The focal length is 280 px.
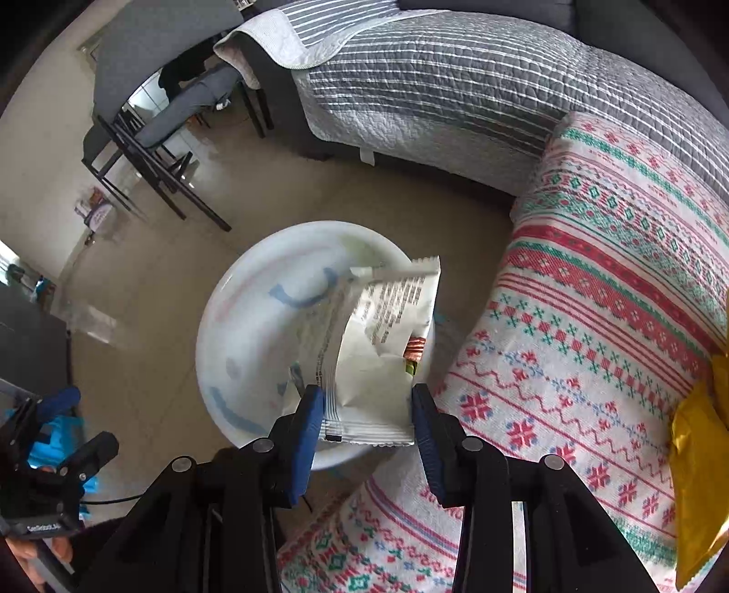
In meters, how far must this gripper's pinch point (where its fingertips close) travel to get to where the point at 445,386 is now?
0.04

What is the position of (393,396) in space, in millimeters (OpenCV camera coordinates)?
(11, 32, 115)

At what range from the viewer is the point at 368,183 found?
671mm

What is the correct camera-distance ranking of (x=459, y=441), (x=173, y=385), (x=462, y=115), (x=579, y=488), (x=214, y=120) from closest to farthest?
1. (x=579, y=488)
2. (x=459, y=441)
3. (x=462, y=115)
4. (x=173, y=385)
5. (x=214, y=120)

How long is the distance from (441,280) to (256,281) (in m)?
0.37

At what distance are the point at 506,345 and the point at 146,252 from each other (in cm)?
131.7

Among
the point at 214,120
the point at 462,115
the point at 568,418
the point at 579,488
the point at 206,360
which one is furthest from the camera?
the point at 214,120

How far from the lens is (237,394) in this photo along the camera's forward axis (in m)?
0.22

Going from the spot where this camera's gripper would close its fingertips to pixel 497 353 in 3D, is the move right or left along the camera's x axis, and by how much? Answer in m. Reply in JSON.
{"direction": "right", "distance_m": 0.068}

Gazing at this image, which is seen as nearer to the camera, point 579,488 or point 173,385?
point 579,488

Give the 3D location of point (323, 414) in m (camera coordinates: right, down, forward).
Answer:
(-0.018, 0.039, 0.111)

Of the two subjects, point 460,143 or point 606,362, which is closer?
point 606,362

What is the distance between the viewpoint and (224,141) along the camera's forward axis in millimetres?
1153

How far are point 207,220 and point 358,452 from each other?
0.98 m

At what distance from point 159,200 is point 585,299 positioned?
1712 mm

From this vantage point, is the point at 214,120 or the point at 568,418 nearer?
the point at 568,418

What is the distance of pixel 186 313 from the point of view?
26.49 inches

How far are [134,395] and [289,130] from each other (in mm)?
945

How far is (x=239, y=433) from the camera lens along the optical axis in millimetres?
170

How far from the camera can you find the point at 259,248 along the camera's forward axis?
22.1 centimetres

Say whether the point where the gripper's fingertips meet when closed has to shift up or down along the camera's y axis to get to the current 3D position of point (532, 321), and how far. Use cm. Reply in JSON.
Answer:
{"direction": "up", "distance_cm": 3.6}

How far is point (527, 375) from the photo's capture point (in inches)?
4.90

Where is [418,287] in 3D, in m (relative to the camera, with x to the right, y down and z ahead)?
(0.025, -0.016, 0.134)

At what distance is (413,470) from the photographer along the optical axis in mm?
124

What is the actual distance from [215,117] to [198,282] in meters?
1.85

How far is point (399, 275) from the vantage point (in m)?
0.14

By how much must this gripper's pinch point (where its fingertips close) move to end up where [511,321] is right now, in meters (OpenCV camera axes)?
(0.079, -0.036, 0.011)
